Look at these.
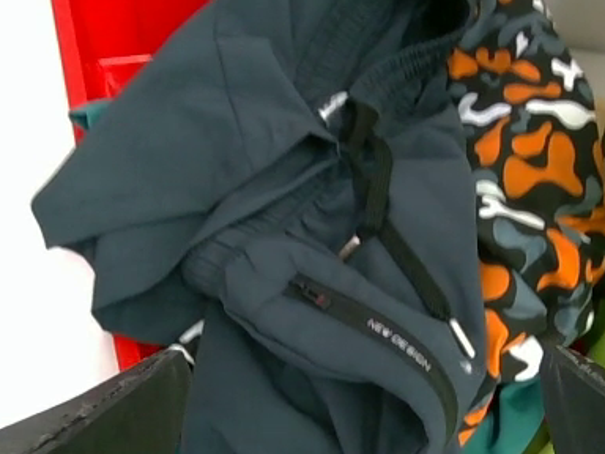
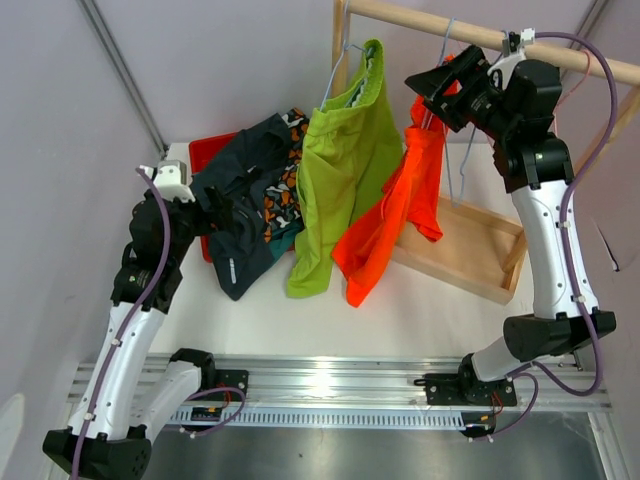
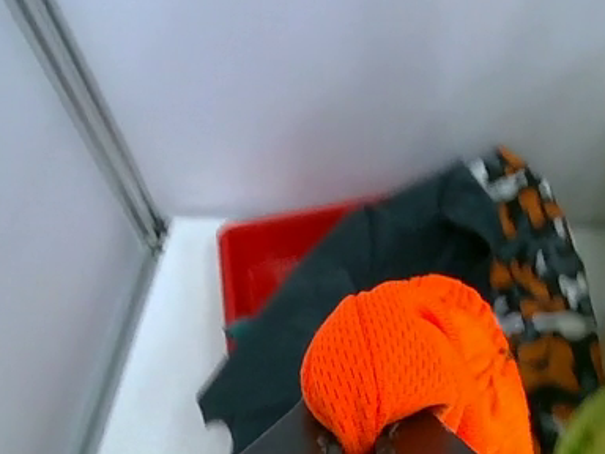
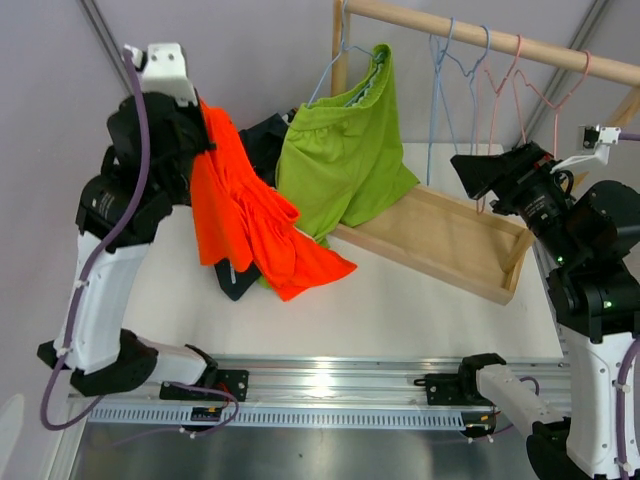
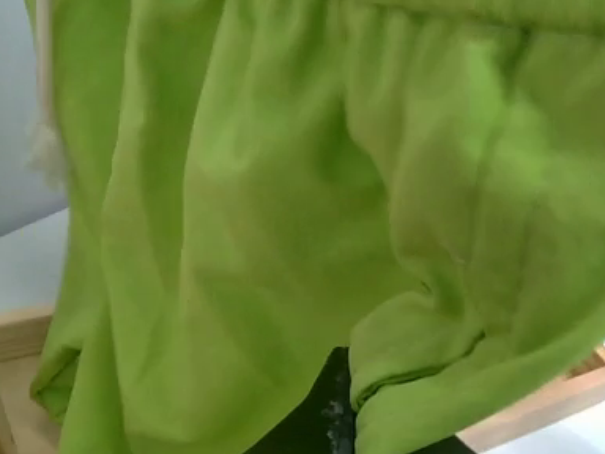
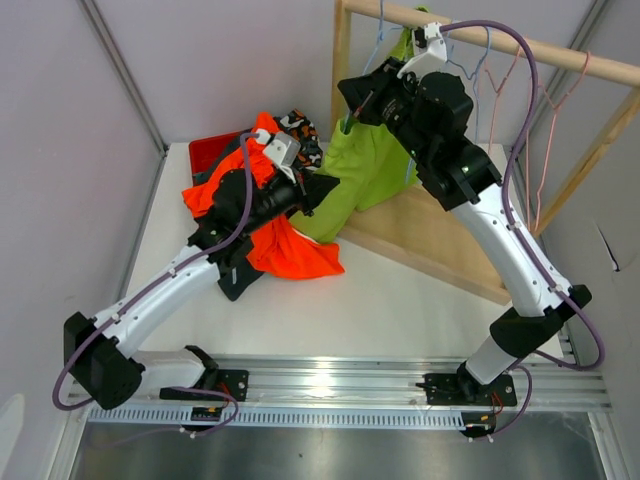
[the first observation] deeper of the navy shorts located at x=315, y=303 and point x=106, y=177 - Point x=106, y=177
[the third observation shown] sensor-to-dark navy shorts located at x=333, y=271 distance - 25.1 inches
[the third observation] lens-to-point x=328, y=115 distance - 27.4 inches
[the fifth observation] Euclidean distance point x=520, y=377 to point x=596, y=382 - 22.0 inches
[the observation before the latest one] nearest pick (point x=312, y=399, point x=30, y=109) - Point x=312, y=399
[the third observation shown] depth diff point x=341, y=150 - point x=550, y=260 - 5.3 inches
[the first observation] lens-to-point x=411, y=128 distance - 16.1 inches
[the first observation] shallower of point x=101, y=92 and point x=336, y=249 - Point x=336, y=249
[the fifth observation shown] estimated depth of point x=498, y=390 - 3.2 inches
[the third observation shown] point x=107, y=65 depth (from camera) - 27.2 inches
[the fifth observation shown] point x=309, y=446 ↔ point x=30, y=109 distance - 23.7 inches
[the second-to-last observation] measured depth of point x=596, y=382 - 22.0 inches
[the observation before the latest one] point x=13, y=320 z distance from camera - 19.9 inches
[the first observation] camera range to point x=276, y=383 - 12.4 inches
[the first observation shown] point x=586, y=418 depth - 4.4 inches
